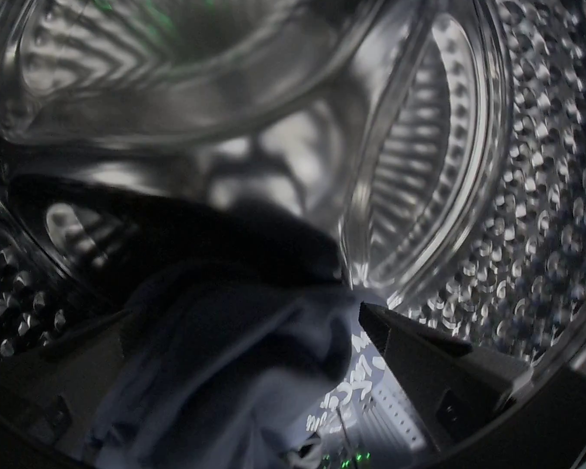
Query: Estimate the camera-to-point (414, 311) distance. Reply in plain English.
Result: Somewhere near 275 mm.
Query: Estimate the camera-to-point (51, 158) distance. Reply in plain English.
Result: Somewhere near 96 mm.
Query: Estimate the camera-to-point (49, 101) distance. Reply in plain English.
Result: Somewhere near 74 mm.
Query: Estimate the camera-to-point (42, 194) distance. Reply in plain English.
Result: Somewhere near 110 mm.
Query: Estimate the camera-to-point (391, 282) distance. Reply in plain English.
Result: Somewhere near 278 mm.
